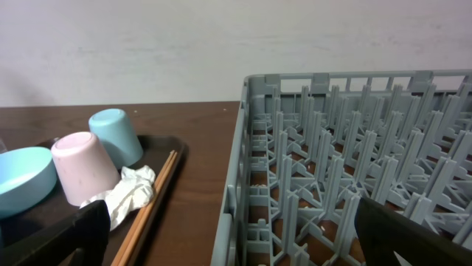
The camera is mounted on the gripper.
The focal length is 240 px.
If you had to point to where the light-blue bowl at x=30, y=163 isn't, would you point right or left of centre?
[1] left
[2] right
2
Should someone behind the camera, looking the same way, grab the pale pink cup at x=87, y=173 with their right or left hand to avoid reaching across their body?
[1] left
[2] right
1
